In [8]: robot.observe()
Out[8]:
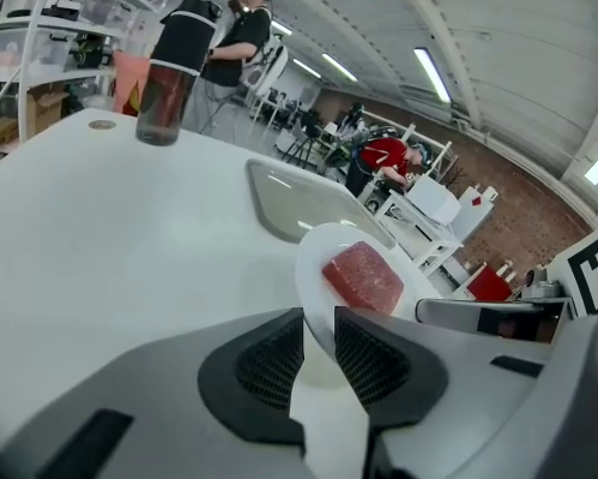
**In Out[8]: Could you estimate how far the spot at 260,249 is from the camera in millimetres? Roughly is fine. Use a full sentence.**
The depth of the spot at 260,249 is 223mm.

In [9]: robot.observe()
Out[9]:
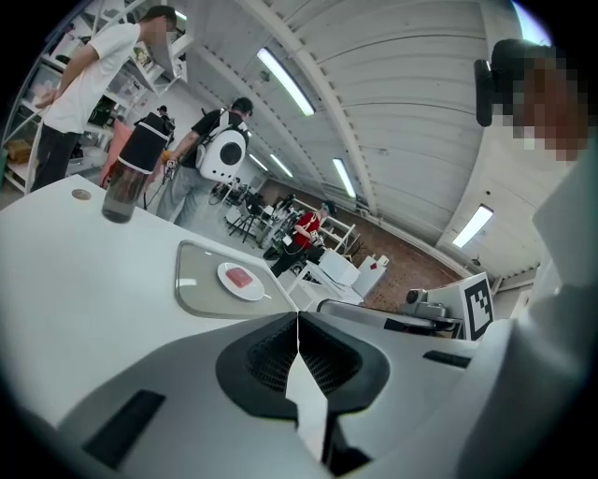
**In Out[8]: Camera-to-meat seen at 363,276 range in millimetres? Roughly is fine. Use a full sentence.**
In camera coordinates, the meat seen at 363,276 has a depth of 130mm.

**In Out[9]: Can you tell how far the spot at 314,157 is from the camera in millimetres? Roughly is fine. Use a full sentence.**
The camera is separated from the spot at 314,157 by 3730mm.

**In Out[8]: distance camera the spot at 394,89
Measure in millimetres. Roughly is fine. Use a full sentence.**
The spot at 394,89 lies at roughly 3181mm from the camera.

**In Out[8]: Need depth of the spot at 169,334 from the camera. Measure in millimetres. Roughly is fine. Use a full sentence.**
The camera is separated from the spot at 169,334 by 116mm.

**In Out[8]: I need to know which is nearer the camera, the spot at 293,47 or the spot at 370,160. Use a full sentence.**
When the spot at 293,47 and the spot at 370,160 are compared by distance to the camera, the closer is the spot at 370,160.

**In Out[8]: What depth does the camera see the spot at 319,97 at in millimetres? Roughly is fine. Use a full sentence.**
As far as I can tell, the spot at 319,97 is 4833mm from the camera.

